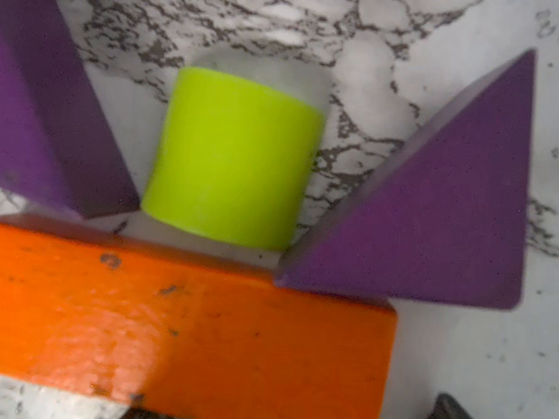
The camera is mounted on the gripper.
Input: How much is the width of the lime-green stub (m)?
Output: 0.031 meters
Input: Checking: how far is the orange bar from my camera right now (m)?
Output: 0.083 meters
